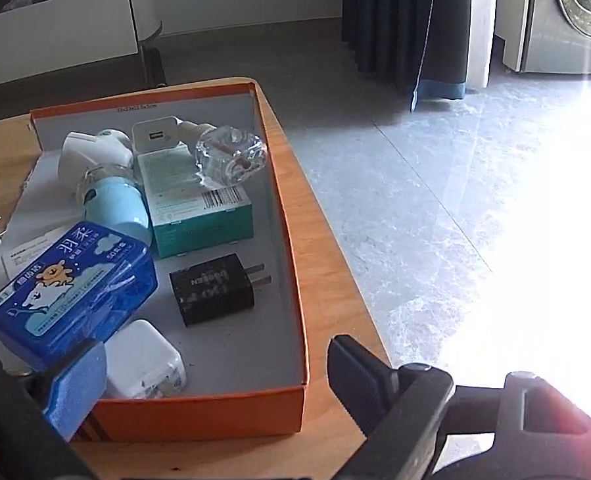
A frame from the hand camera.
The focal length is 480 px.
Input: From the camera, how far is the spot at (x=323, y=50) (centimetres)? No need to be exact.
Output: ~165 centimetres.
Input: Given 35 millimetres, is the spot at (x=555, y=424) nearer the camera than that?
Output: No.
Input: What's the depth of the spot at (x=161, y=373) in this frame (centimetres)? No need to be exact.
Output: ~24 centimetres.
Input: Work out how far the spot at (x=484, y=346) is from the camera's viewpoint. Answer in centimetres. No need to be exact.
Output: ~76 centimetres.
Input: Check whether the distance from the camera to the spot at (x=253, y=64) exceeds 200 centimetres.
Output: No.
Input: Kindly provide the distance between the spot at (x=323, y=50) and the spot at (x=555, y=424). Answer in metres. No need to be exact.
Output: ~1.72 metres.
